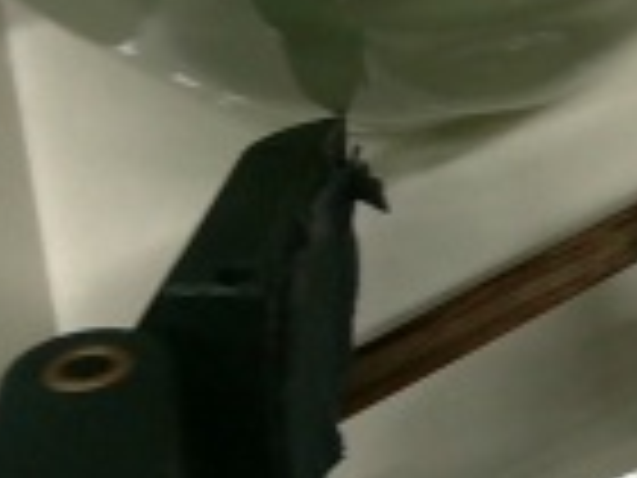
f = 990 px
[request] Tell me whether the spot at column 252, row 97 is closer to the camera than the spot at column 552, row 343.
[reply] Yes.
[request] Distance of the spot at column 6, row 43 from the lens? No need to be exact.
[reply] 16 centimetres.
[request] Is the spot at column 439, row 93 out past 4 centimetres from the camera?
[reply] Yes.
[request] Please report the distance between the lens and the spot at column 247, row 198. No need to be exact.
[reply] 8 centimetres.
[request] Estimate how far from the lens the spot at column 634, row 138 is. No need to be exact.
[reply] 13 centimetres.
[request] Work out how far the spot at column 47, row 334 is from the camera's viewpoint. No need to be exact.
[reply] 13 centimetres.
[request] Estimate the distance that separates the spot at column 439, row 93 and the spot at column 47, row 334. No need to be exact.
[reply] 7 centimetres.
